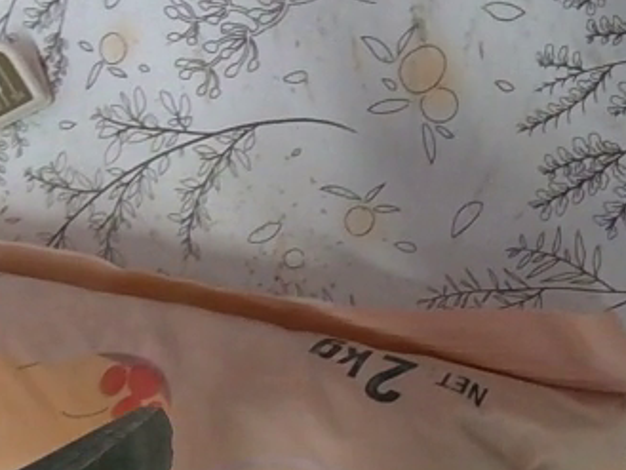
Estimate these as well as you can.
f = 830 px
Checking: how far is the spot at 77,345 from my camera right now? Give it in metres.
0.17 metres.

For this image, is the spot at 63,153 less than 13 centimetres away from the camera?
No.

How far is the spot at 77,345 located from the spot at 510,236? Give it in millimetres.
106 millimetres.

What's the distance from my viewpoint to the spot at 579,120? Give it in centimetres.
20 centimetres.

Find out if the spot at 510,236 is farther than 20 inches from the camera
No.

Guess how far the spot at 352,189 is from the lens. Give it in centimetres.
22 centimetres.

